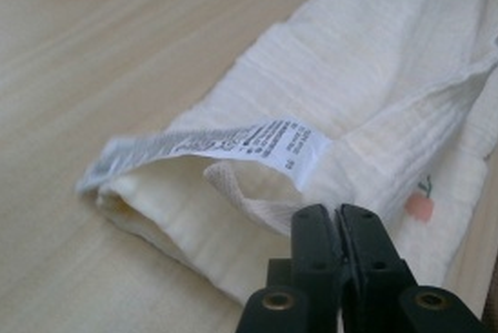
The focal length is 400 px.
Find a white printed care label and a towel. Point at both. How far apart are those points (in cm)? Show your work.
White printed care label: at (278, 144), depth: about 15.0 cm
Towel: at (389, 71), depth: about 22.2 cm
Offset in the image plane: about 8.0 cm
Depth offset = 22.2 - 15.0 = 7.2 cm
Distance = sqrt(offset in the image plane^2 + depth offset^2) = sqrt(8.0^2 + 7.2^2) = 10.8 cm
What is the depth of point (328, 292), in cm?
7.9
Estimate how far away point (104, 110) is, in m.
0.168
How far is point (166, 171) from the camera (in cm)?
13.5
